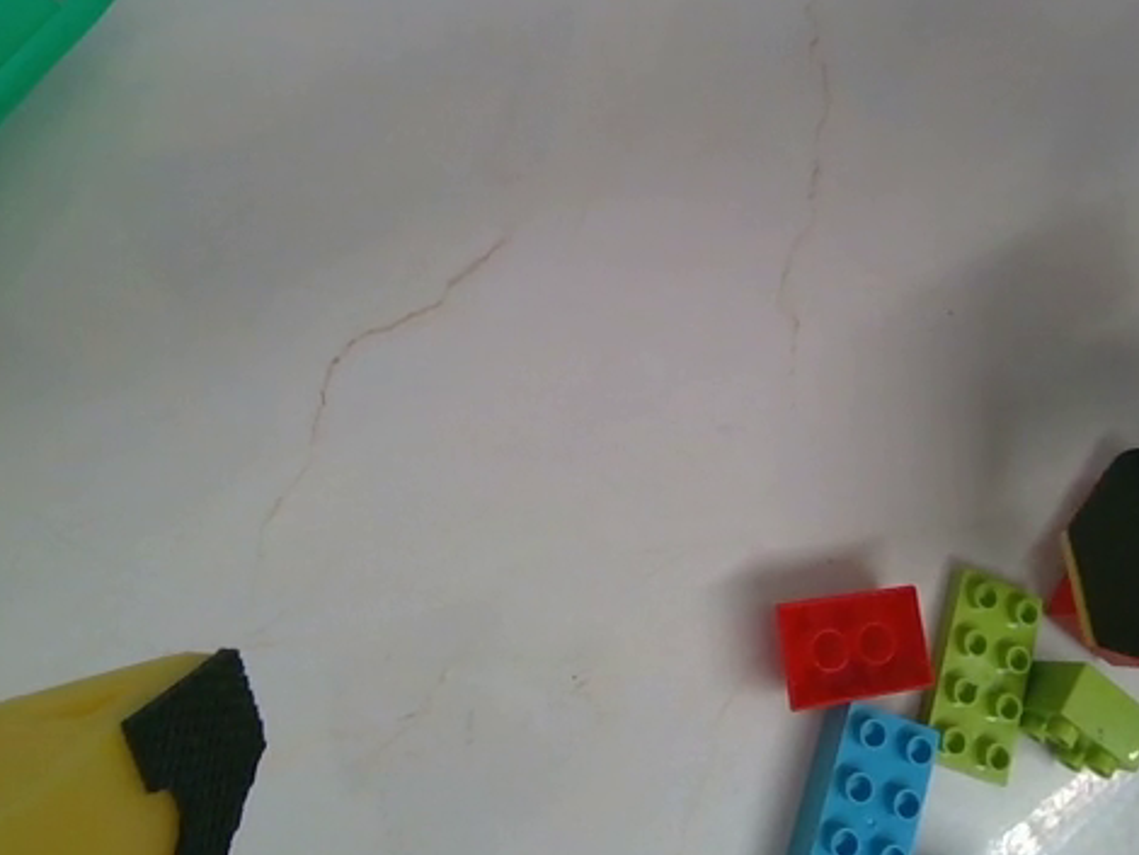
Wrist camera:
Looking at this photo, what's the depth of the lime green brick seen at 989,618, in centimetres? 32.3 cm
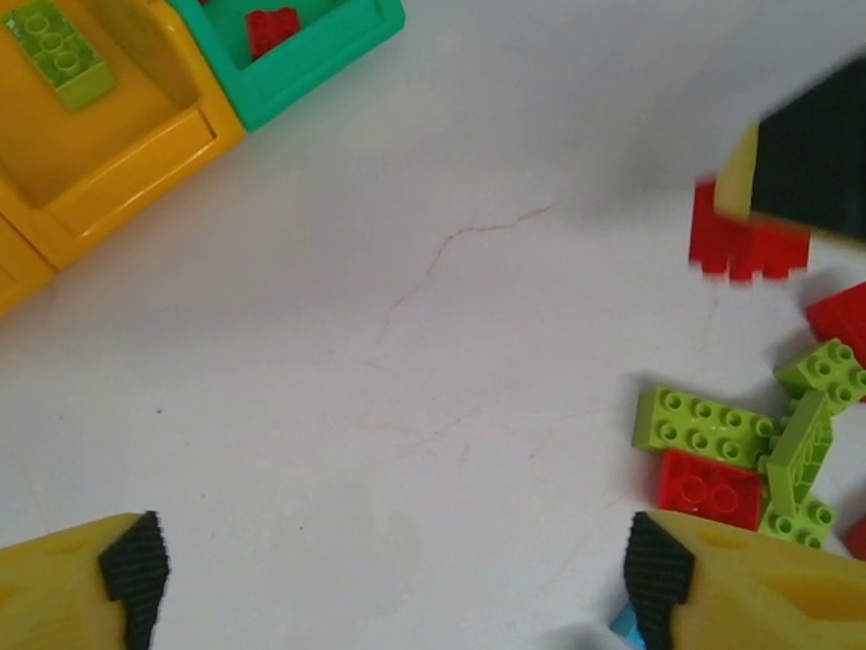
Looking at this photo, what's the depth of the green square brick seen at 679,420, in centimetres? 30.1 cm
